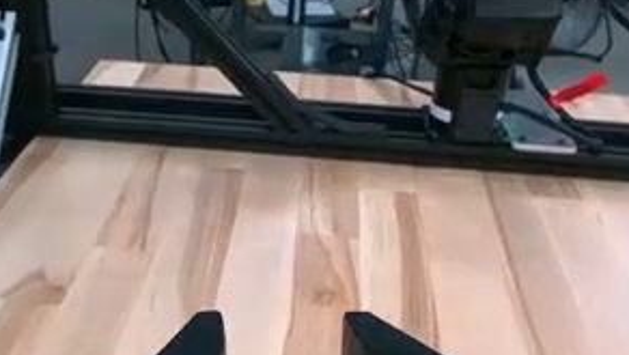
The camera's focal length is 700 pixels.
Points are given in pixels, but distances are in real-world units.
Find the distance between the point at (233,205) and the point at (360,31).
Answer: approximately 2.477 m
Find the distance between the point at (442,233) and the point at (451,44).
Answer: approximately 0.143 m
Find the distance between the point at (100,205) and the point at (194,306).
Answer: approximately 0.134 m
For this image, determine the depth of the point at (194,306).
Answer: approximately 0.406 m
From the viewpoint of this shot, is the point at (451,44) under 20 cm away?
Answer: no
